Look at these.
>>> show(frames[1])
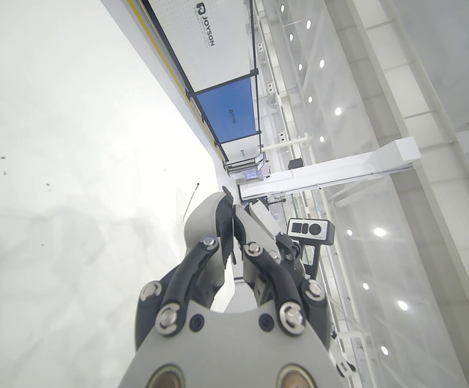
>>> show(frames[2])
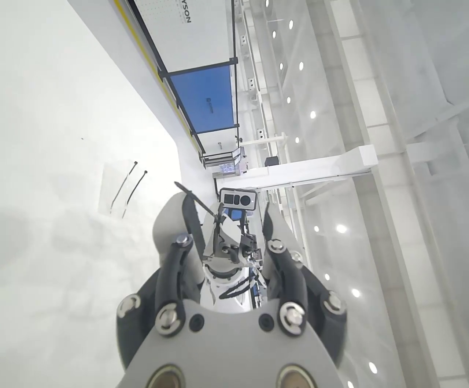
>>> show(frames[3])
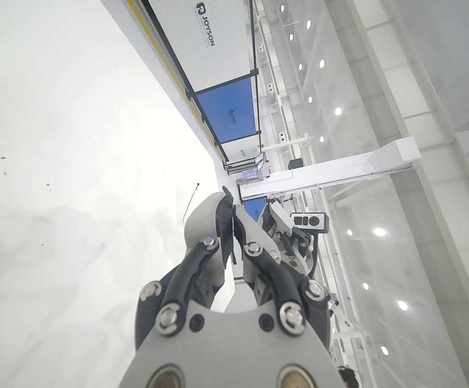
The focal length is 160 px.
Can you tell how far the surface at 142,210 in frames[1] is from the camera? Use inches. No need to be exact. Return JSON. {"value_in": 10}
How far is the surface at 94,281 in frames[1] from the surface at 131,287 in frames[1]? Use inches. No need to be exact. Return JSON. {"value_in": 2}
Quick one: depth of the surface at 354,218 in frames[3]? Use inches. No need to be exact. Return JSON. {"value_in": 144}
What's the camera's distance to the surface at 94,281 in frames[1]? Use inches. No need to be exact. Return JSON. {"value_in": 6}
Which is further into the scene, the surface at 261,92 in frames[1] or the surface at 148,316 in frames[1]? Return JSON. {"value": "surface at 261,92 in frames[1]"}
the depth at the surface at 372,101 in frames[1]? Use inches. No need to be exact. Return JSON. {"value_in": 118}
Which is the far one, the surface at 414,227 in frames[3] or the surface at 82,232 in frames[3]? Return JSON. {"value": "surface at 414,227 in frames[3]"}
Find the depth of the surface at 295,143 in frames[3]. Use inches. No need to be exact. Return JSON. {"value_in": 174}
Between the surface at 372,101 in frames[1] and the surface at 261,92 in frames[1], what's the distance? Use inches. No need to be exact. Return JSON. {"value_in": 96}
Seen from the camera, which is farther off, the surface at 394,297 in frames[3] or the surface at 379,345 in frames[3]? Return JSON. {"value": "surface at 379,345 in frames[3]"}
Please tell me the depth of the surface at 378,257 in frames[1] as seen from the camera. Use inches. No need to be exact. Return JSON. {"value_in": 126}
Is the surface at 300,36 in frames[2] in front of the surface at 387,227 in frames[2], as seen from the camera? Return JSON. {"value": false}
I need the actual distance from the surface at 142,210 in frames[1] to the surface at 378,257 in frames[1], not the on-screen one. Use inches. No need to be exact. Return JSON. {"value_in": 174}
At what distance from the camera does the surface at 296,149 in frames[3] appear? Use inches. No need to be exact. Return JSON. {"value_in": 181}
